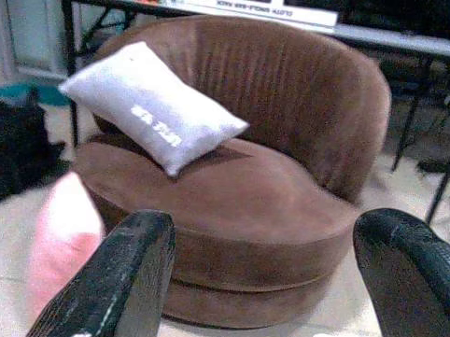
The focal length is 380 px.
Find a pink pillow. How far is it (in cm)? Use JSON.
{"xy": [70, 233], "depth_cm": 73.3}
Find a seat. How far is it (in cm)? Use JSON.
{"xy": [263, 210], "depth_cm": 83.9}
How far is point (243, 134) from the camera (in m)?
1.21
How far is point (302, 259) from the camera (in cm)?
85.2
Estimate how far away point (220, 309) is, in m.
0.91
